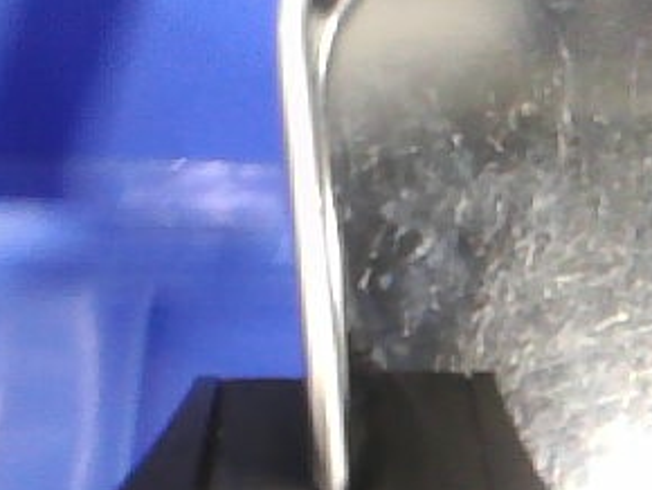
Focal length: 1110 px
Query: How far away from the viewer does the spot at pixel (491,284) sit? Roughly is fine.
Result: 17 cm
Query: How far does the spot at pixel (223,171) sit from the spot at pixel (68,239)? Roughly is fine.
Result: 36 cm
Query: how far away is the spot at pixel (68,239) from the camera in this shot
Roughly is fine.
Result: 26 cm
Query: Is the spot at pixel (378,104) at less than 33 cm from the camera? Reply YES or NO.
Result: YES
